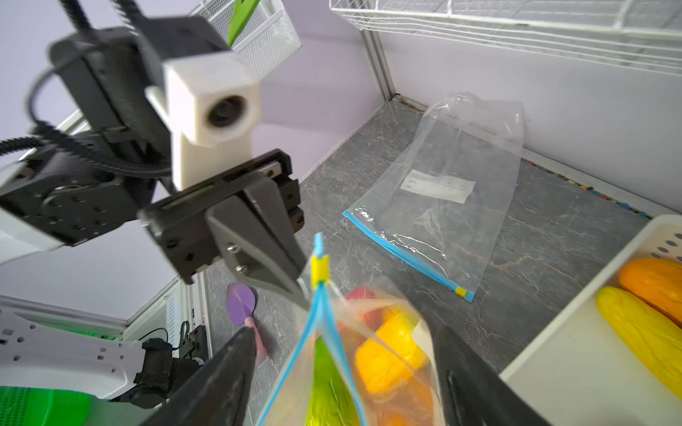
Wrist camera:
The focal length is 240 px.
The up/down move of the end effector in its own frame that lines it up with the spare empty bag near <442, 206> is 11 cm down.
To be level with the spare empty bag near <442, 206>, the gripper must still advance 34 cm.
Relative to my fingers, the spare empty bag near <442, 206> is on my right.
